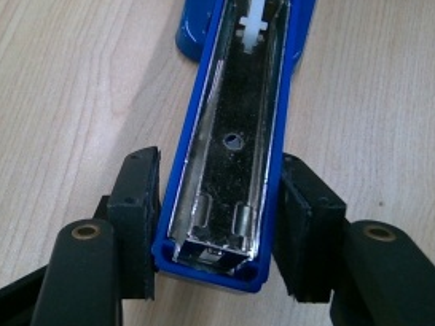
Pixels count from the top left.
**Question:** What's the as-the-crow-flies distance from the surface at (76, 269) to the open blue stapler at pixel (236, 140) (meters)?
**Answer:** ~0.048 m

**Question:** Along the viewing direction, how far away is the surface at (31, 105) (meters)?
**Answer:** ~0.124 m

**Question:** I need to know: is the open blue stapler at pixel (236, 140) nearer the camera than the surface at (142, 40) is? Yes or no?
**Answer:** Yes

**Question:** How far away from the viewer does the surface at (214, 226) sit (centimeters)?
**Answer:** ~7.9 cm

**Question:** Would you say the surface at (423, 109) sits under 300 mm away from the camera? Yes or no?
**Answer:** Yes

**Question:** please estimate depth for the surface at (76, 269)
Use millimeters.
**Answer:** ~59 mm

